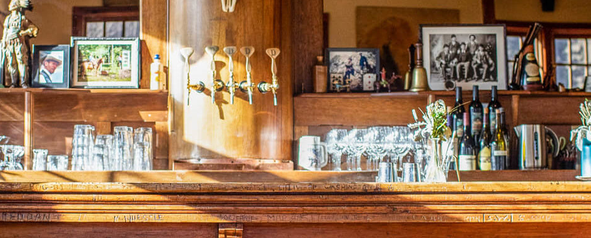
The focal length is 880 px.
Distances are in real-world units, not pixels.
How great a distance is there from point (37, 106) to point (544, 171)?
8.83 feet

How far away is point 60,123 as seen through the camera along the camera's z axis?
4.73 m

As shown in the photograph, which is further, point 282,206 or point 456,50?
point 456,50

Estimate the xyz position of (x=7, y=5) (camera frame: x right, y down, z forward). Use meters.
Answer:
(-1.61, -0.63, 4.86)

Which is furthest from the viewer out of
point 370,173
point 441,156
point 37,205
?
point 370,173

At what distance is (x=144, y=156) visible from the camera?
4.46 m

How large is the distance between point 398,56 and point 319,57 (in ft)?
1.51

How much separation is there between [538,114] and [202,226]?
2.89 meters

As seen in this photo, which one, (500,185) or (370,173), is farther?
(370,173)

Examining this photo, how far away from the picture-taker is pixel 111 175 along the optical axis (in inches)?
170

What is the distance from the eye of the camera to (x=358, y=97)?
475 centimetres

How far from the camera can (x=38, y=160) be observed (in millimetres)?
4443

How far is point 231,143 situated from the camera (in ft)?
14.8

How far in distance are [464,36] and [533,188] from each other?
2516 mm

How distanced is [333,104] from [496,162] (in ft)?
2.95

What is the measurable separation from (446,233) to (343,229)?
11.6 inches

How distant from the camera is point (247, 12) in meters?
4.53

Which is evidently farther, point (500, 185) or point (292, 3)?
point (292, 3)

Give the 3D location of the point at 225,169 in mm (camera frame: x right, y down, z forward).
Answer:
(-352, 255, 4431)

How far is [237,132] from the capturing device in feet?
14.8

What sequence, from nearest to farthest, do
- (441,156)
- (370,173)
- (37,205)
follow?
(37,205), (441,156), (370,173)

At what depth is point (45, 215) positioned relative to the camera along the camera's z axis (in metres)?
2.41

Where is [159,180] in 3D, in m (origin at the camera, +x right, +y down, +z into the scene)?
(-0.67, 0.30, 4.31)
